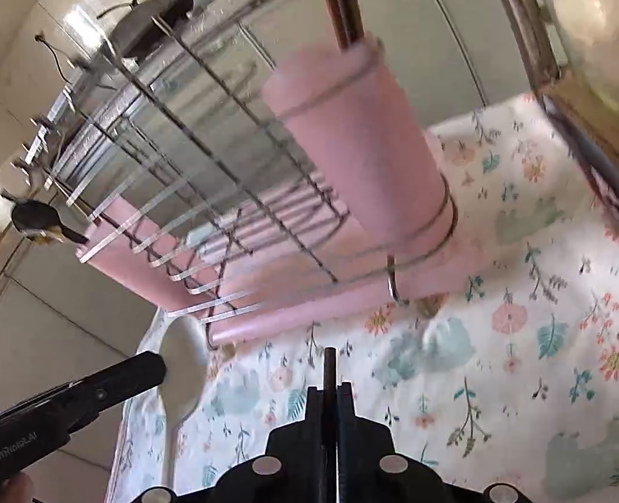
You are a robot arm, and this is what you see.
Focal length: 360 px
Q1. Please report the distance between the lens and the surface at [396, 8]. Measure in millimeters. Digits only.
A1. 616

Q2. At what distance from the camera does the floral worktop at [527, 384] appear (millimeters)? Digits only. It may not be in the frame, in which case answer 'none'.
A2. 156

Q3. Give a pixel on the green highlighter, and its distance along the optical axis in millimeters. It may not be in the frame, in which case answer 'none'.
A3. none

